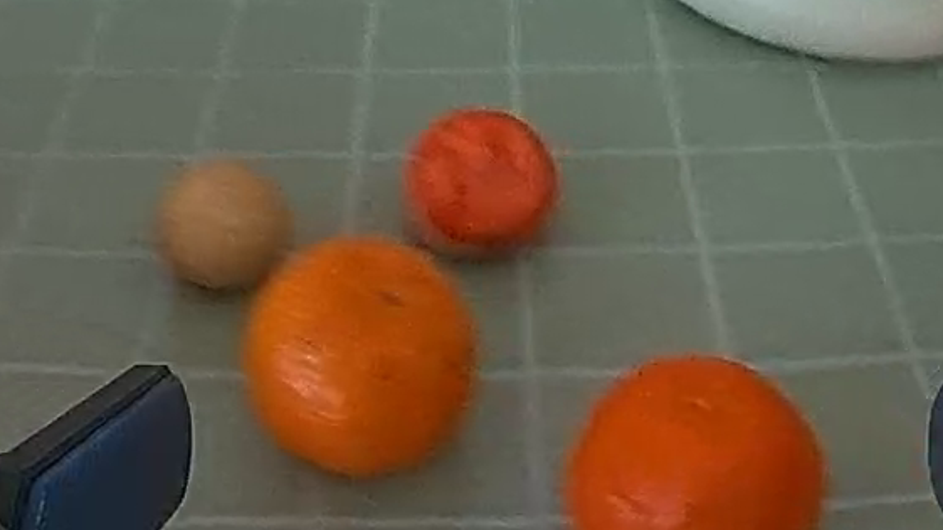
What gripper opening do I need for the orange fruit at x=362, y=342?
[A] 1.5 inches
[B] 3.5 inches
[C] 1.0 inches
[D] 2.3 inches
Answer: A
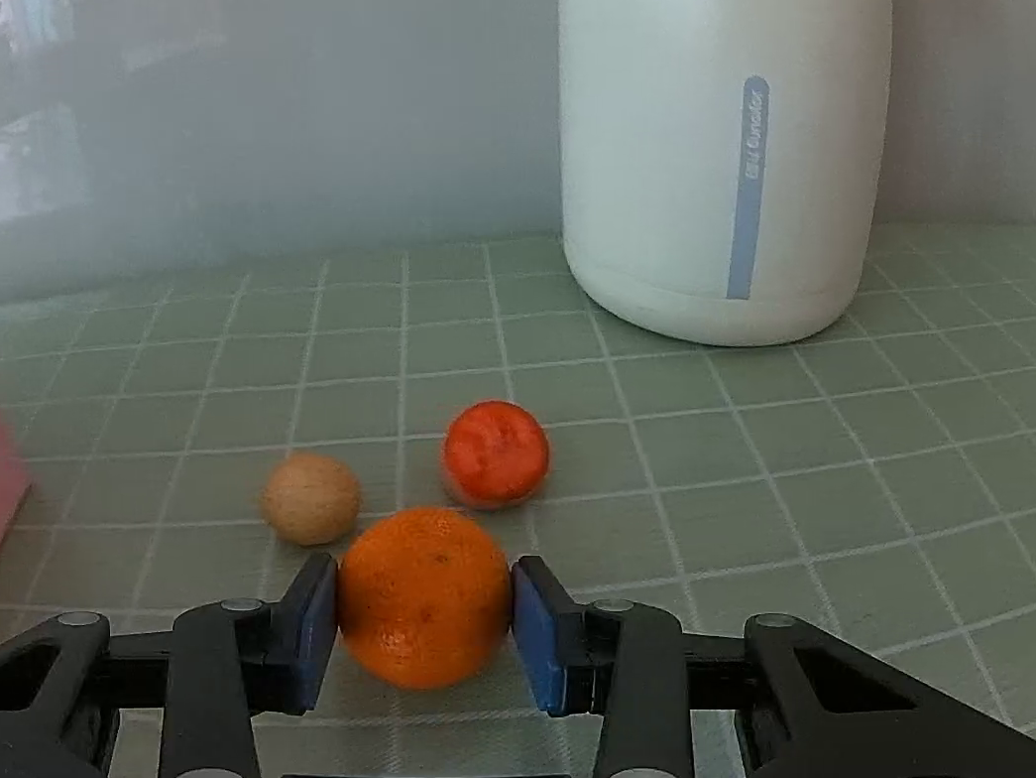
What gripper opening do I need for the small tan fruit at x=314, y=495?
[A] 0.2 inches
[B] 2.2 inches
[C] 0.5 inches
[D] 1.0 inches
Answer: D
